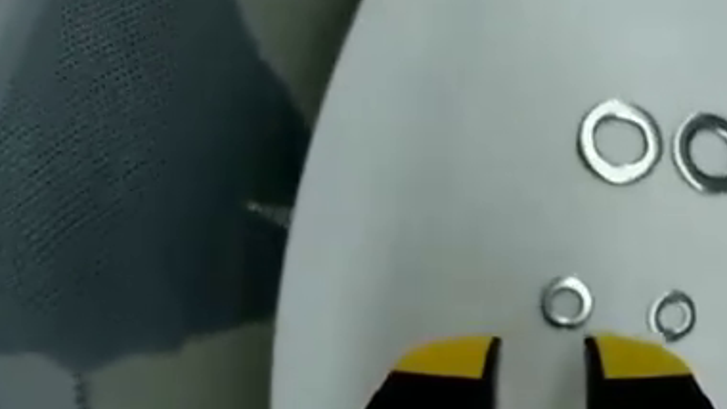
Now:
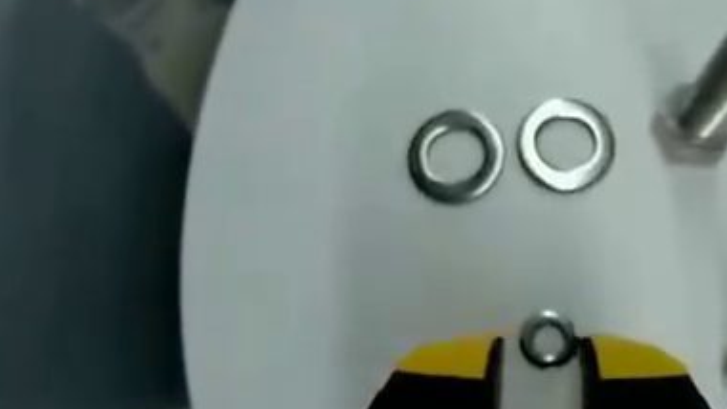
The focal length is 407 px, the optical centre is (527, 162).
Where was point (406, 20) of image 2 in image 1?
[578, 9]
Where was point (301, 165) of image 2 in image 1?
[464, 119]
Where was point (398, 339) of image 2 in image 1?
[541, 295]
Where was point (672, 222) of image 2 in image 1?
out of view
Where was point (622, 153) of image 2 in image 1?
out of view
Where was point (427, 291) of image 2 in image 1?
[576, 256]
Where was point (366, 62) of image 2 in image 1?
[538, 39]
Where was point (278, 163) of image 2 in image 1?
[438, 112]
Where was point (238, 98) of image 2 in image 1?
[394, 41]
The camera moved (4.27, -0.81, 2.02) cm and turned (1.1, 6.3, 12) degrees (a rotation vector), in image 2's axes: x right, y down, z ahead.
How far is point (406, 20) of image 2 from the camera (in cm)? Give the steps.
Match in image 1: (578, 9)
Lens distortion: too large to triangulate
Depth ≈ 16.8 cm
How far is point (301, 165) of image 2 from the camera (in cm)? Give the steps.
Match in image 1: (464, 119)
Lens distortion: too large to triangulate
Depth ≈ 14.4 cm
